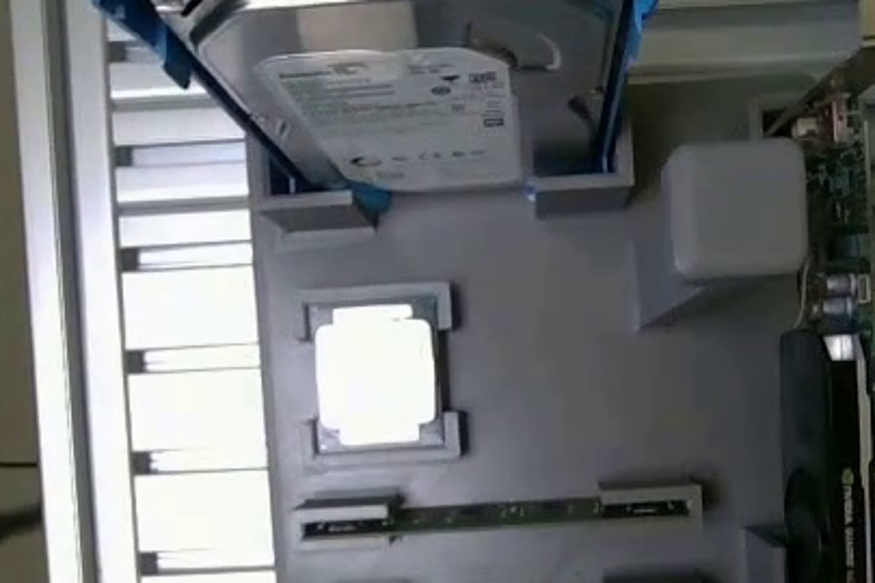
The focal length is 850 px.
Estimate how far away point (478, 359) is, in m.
0.317
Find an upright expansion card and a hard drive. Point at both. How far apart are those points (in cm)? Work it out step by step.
Upright expansion card: at (828, 432), depth ≈ 24.7 cm
Hard drive: at (405, 109), depth ≈ 23.1 cm
Offset across the image ≈ 15.0 cm
Depth offset = 24.7 − 23.1 = 1.6 cm
Total distance = √(offset across the image² + depth offset²) = √(15.0² + 1.6²) = 15.1 cm
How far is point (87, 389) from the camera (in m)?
0.335
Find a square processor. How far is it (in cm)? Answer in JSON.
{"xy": [377, 374], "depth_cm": 30.5}
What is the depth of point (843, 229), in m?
0.247
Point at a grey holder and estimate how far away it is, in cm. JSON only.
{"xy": [696, 415], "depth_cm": 31.6}
